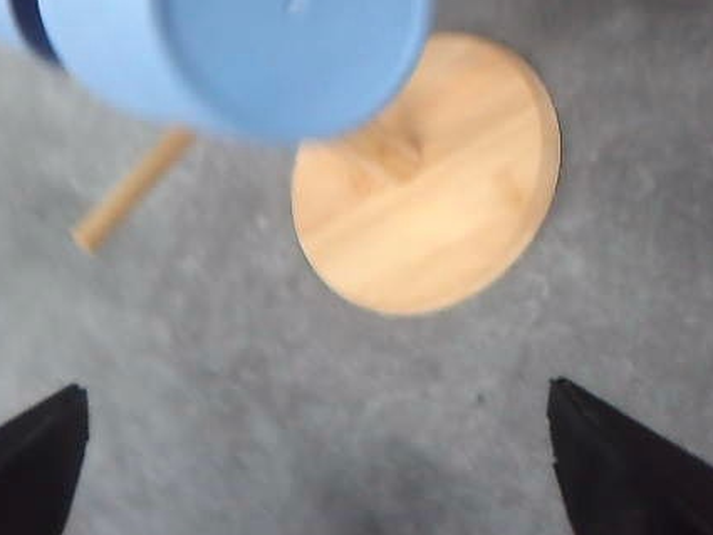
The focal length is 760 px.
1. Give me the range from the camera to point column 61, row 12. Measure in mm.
about 187 millimeters
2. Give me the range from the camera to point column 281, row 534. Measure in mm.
about 394 millimeters
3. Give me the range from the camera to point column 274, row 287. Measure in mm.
about 434 millimeters
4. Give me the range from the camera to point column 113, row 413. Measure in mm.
about 483 millimeters
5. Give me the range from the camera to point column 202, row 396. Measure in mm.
about 445 millimeters
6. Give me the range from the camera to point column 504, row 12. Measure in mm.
about 391 millimeters
